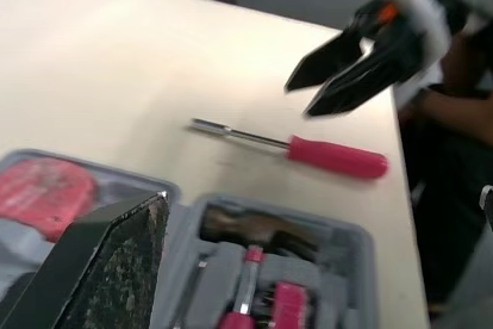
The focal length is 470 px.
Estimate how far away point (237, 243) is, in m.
0.278
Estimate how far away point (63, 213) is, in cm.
26.2
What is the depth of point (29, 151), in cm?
29.7
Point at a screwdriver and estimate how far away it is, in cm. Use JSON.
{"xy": [335, 157], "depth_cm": 38.8}
